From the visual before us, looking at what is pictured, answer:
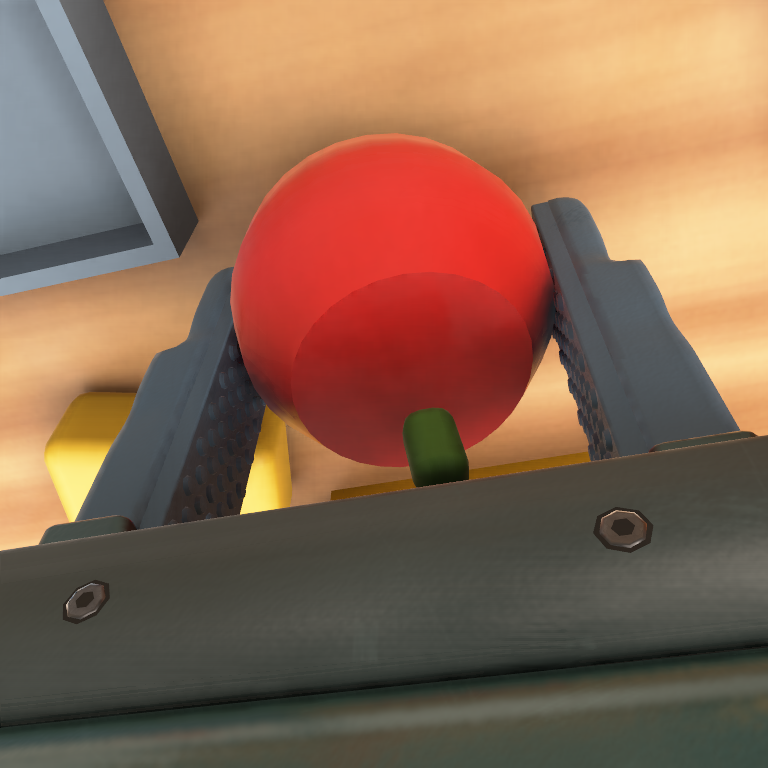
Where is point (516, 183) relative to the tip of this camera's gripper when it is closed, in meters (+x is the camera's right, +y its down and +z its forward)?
(0.027, -0.021, 0.004)

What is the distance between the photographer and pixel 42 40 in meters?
0.135

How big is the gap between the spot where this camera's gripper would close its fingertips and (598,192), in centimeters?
5.0

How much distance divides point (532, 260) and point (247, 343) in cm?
4.9

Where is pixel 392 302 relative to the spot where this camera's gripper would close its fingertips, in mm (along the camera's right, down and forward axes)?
(-2, 12, -48)

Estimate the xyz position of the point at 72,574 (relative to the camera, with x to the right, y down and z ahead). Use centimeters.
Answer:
(-3.2, 1.9, 7.0)

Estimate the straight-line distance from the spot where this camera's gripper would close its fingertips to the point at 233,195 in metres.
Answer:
0.043

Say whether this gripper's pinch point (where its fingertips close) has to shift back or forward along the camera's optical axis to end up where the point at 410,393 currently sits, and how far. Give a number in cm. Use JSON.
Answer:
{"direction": "back", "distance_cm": 3.8}

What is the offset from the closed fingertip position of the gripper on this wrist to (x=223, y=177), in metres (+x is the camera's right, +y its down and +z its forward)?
(-0.039, -0.023, 0.005)

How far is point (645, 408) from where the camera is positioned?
86mm

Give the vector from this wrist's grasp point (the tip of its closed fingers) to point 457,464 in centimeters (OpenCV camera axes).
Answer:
(0.7, 3.5, -5.7)

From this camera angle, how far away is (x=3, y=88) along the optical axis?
5.54 inches

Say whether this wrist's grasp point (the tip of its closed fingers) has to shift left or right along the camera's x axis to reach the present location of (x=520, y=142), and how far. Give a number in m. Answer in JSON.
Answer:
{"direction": "right", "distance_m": 0.026}

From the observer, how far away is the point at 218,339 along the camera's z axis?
0.127 metres

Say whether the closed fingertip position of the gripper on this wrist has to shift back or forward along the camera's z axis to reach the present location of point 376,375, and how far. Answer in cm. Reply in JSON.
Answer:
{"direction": "back", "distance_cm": 4.1}

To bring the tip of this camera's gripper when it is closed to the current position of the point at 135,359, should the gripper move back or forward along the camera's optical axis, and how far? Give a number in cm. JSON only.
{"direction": "forward", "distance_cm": 3.7}

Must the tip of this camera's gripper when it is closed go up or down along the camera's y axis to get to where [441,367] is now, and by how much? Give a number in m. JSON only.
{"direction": "down", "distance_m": 0.021}

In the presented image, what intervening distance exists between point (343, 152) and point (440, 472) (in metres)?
0.057

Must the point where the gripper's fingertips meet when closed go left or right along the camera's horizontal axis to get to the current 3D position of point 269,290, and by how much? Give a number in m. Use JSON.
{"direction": "left", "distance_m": 0.021}

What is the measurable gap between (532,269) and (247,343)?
0.049 meters
